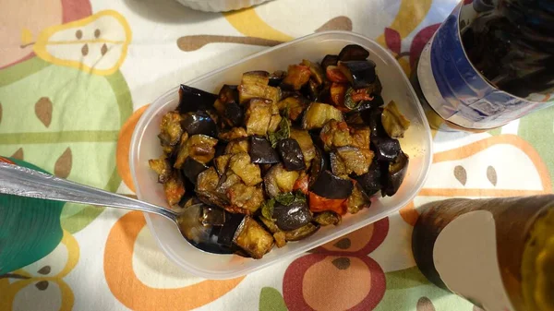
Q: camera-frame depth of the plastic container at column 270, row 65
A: 36.2 centimeters
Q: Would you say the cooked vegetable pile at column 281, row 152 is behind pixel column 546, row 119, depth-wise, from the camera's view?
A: nope
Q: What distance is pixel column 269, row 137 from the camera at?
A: 33.5 centimeters
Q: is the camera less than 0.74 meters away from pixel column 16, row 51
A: yep
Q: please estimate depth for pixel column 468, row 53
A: 29.5 centimeters
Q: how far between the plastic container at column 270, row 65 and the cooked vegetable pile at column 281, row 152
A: 7.0 centimeters
